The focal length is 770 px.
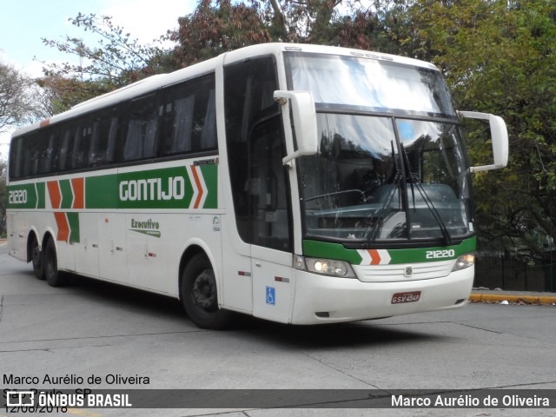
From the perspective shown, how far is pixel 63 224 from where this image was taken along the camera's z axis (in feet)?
49.4

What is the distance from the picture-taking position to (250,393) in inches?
263

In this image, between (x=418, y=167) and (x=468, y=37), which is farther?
(x=468, y=37)

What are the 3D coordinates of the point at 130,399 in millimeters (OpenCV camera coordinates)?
(-1248, 1616, 6543)

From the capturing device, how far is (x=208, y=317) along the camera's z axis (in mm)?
10094

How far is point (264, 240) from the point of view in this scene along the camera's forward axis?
873cm

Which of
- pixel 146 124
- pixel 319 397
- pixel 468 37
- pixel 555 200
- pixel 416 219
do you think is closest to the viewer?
pixel 319 397

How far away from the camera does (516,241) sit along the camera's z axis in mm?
28562

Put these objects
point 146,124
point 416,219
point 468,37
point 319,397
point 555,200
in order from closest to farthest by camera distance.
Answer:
point 319,397 < point 416,219 < point 146,124 < point 468,37 < point 555,200

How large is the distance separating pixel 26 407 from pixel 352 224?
3.76 metres

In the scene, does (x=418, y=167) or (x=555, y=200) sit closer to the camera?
(x=418, y=167)

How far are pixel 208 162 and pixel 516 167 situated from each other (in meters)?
10.4

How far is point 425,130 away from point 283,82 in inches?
71.8

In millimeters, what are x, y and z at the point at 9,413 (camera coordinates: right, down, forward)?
(-2142, 1637, 6152)

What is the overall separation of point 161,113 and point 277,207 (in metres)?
3.47

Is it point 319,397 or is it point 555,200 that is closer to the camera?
point 319,397

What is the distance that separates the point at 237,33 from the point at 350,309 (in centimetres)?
1553

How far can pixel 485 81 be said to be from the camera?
16.6 m

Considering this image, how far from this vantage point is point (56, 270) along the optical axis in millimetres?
15641

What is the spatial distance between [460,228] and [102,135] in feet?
22.3

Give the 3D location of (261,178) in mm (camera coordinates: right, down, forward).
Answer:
(-183, -341, 8797)

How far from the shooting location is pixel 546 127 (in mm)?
16812

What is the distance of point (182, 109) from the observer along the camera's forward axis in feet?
34.9
